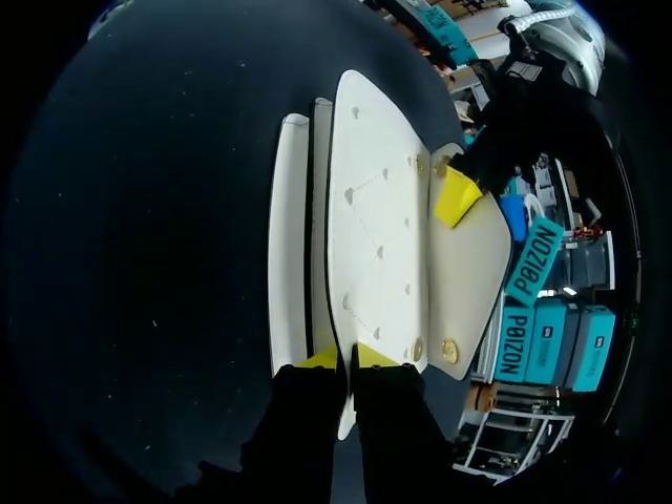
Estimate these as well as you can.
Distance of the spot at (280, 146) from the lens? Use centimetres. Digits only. 13.2
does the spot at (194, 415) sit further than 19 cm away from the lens no
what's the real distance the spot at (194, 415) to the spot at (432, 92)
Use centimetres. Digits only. 59.7
